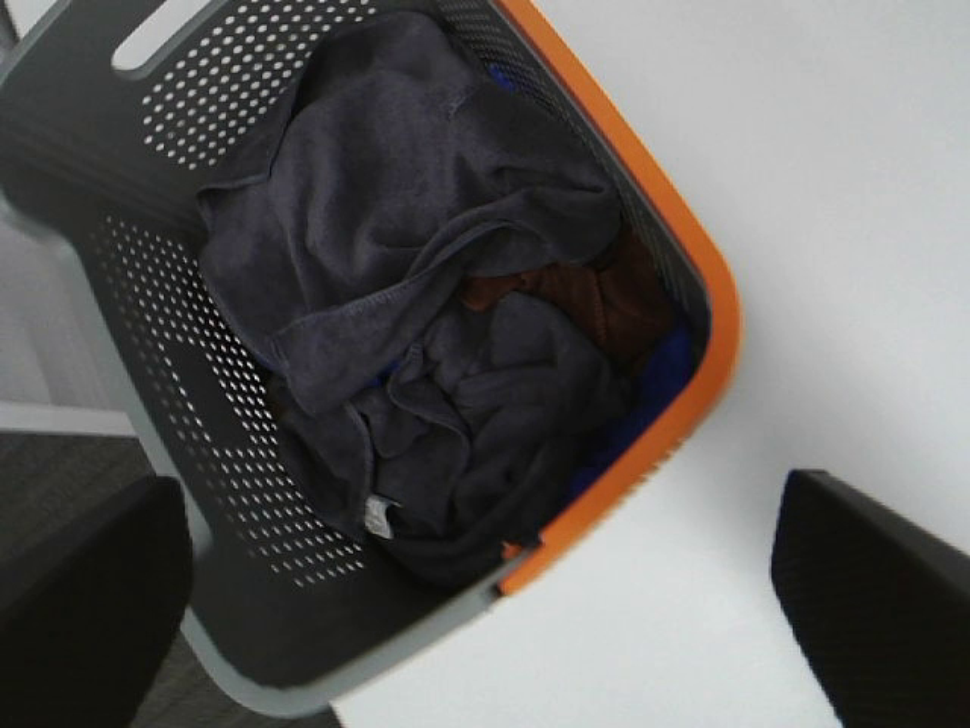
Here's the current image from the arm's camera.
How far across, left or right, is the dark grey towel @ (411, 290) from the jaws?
left by 3 cm
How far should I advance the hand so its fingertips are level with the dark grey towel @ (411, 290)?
25 cm
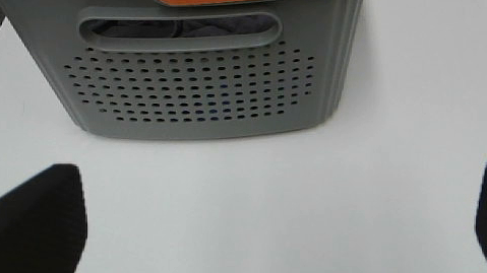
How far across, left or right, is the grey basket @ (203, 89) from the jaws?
left by 5 cm
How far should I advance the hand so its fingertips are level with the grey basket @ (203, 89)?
22 cm
